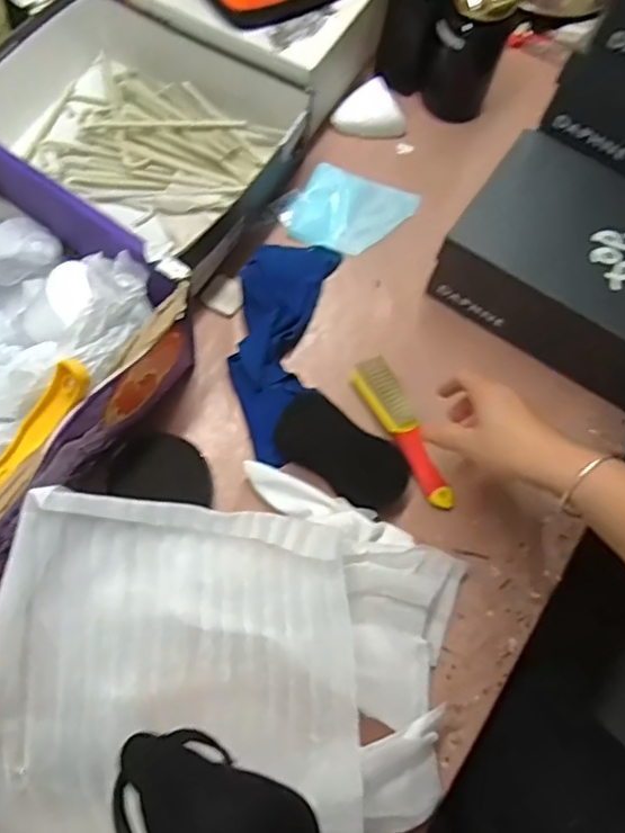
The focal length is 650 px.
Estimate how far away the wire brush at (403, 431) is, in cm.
62.9
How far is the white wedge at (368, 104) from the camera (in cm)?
76.5
